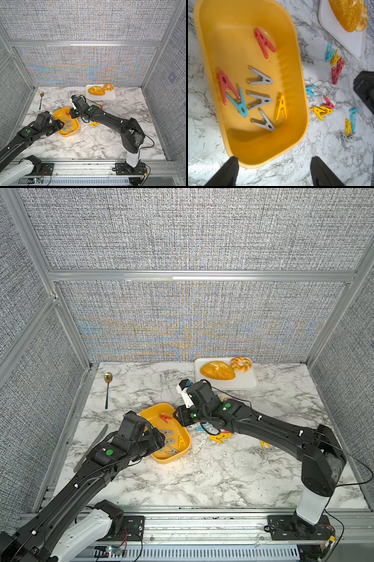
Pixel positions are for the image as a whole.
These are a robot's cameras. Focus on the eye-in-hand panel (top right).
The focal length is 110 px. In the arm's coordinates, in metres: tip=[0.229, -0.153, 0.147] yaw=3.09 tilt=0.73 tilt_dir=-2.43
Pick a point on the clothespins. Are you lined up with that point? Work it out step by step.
Clothespins: at (263, 42)
Going straight down, the gripper lands at: (234, 128)
Error right in the picture ≈ 0.057 m
Error up in the picture ≈ 0.161 m
Picture right, in the arm's axes = (cos(yaw), sin(yaw)) = (cos(3.09), sin(3.09)) = (-0.999, 0.052)
Picture up, in the arm's axes = (-sin(yaw), cos(yaw)) = (-0.052, -0.999)
Move = error right × picture right + error up × picture up = 0.057 × (-0.999, 0.052) + 0.161 × (-0.052, -0.999) = (-0.065, -0.158) m
New position = tip + move = (0.229, -0.153) + (-0.065, -0.158) = (0.164, -0.311) m
Distance to move = √((-0.065)² + (-0.158)²) = 0.171 m
Lined up (within 0.02 m)? 0.171 ≥ 0.02, so no
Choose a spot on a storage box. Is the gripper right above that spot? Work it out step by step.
Storage box: at (217, 41)
Going straight down, the gripper lands at: (234, 128)
Error right in the picture ≈ -0.029 m
Error up in the picture ≈ 0.145 m
Picture right, in the arm's axes = (cos(yaw), sin(yaw)) = (cos(3.09), sin(3.09)) = (-0.999, 0.052)
Picture up, in the arm's axes = (-sin(yaw), cos(yaw)) = (-0.052, -0.999)
Move = error right × picture right + error up × picture up = -0.029 × (-0.999, 0.052) + 0.145 × (-0.052, -0.999) = (0.021, -0.146) m
New position = tip + move = (0.229, -0.153) + (0.021, -0.146) = (0.250, -0.299) m
Distance to move = √(0.021² + (-0.146)²) = 0.148 m
Lined up (within 0.02 m)? 0.148 ≥ 0.02, so no
